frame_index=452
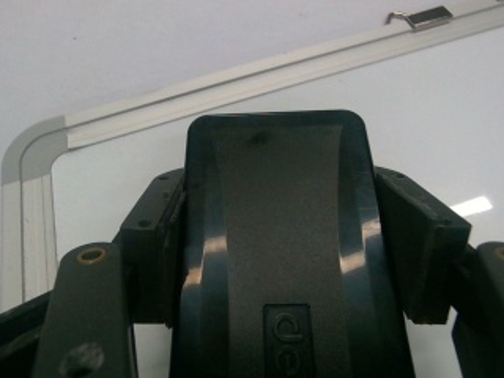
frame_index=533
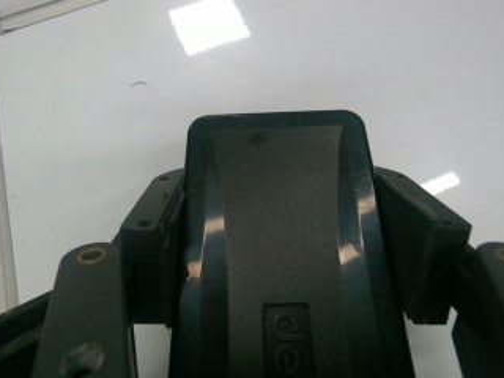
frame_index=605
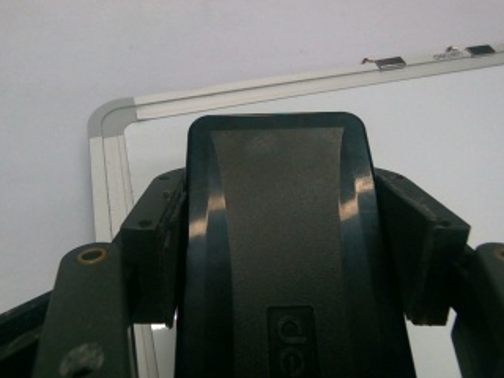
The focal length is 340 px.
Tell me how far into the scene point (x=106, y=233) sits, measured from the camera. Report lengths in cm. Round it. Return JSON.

{"answer_cm": 14}

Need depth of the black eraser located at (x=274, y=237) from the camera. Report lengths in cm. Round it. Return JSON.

{"answer_cm": 8}

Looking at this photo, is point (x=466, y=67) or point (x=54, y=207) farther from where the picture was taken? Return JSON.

{"answer": "point (x=466, y=67)"}

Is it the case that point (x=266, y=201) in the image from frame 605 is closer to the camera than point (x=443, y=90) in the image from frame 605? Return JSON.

{"answer": true}

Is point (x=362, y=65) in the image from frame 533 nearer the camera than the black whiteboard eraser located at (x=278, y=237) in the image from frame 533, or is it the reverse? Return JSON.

{"answer": "black whiteboard eraser located at (x=278, y=237) in the image from frame 533"}

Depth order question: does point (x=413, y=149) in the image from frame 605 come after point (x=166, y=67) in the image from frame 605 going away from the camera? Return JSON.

{"answer": false}

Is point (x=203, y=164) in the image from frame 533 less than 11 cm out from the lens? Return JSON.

{"answer": true}

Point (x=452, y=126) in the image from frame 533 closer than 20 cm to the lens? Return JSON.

{"answer": true}

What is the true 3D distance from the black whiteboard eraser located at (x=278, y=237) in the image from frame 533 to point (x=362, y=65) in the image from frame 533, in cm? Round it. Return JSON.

{"answer_cm": 11}

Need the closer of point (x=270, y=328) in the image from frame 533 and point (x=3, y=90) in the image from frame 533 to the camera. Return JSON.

{"answer": "point (x=270, y=328) in the image from frame 533"}

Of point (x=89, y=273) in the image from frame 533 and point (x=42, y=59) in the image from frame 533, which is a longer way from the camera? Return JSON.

{"answer": "point (x=42, y=59) in the image from frame 533"}

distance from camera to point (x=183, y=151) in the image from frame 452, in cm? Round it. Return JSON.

{"answer_cm": 13}

